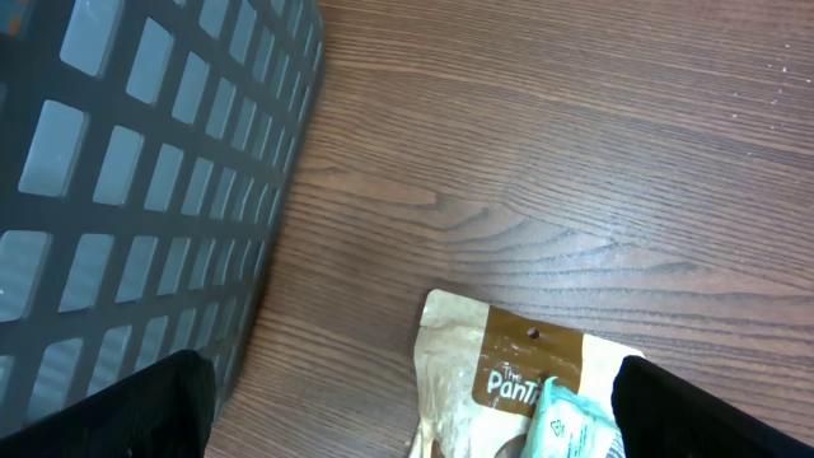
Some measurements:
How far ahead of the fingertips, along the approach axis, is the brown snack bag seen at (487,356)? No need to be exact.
About 14 centimetres.

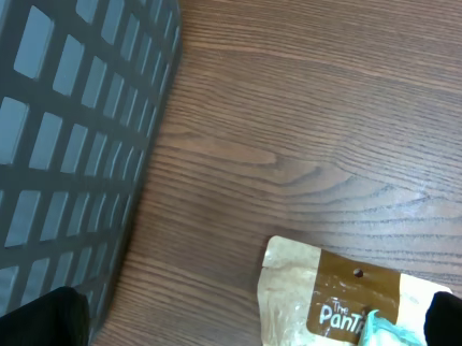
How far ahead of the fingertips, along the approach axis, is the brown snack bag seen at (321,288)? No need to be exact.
About 14 centimetres.

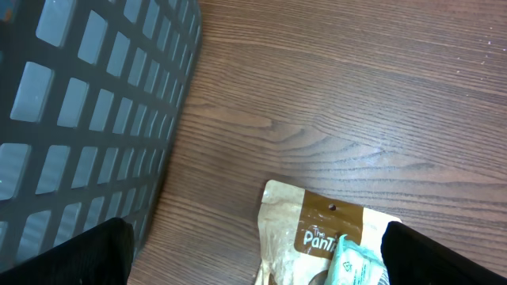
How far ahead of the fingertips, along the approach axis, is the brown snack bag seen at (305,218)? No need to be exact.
About 14 centimetres.

